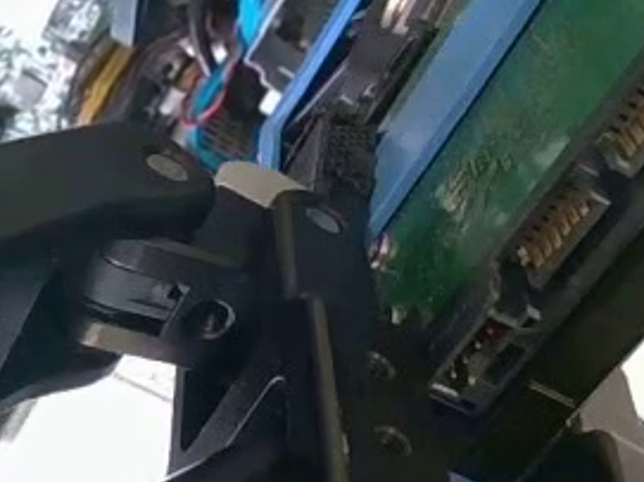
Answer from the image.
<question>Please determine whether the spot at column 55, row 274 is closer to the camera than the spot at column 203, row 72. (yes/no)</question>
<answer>Yes</answer>
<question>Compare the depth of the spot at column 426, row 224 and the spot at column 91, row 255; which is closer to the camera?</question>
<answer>The spot at column 91, row 255</answer>
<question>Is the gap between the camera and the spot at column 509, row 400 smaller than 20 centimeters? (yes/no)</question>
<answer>Yes</answer>
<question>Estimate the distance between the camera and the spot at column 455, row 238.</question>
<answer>11.5 centimeters</answer>
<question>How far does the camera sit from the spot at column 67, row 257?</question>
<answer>10.1 centimeters</answer>
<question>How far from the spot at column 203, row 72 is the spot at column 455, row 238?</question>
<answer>20.9 centimeters</answer>
